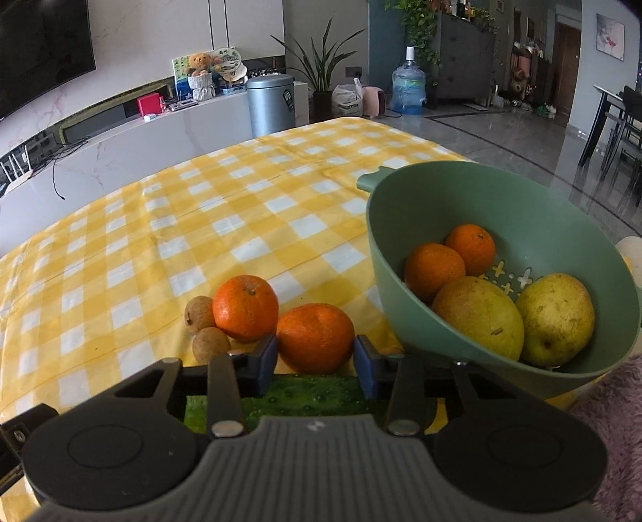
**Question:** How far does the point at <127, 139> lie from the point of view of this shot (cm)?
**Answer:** 118.6 cm

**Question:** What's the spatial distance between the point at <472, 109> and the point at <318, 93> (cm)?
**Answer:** 181.9 cm

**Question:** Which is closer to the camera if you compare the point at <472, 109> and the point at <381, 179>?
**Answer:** the point at <381, 179>

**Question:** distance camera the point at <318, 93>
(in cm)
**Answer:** 173.9 cm

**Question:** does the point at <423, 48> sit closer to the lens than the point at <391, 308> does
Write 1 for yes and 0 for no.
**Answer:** 0

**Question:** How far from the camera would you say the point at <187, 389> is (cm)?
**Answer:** 8.4 cm

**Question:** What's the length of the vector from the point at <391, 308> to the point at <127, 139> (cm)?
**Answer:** 158.9 cm

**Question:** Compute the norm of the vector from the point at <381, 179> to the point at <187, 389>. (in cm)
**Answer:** 16.2 cm

